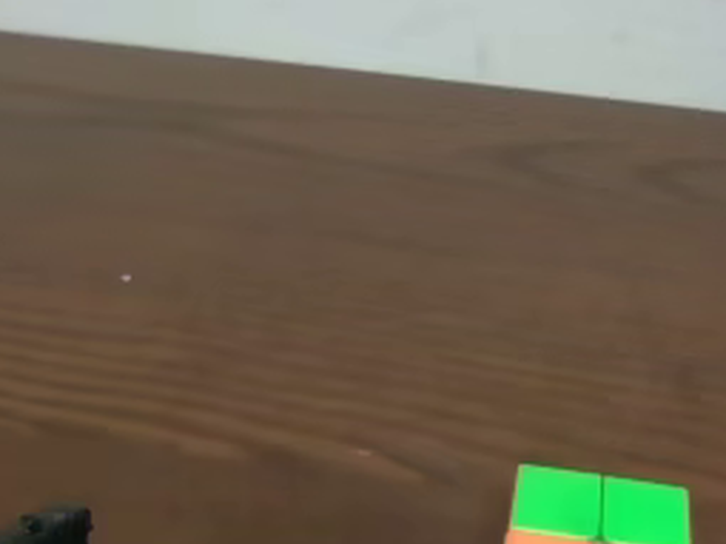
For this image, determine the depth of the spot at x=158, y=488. 32.6 cm, roughly.
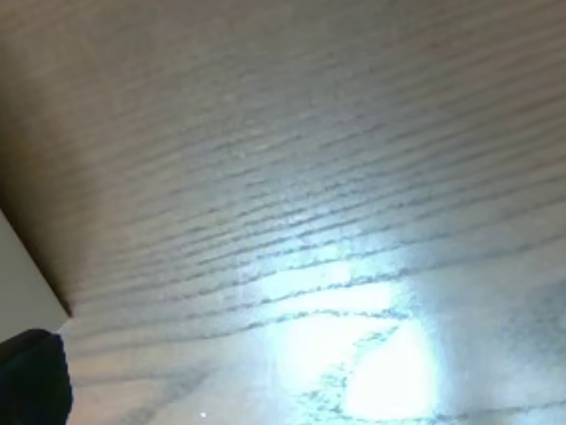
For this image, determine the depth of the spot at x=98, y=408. 30.3 cm, roughly.
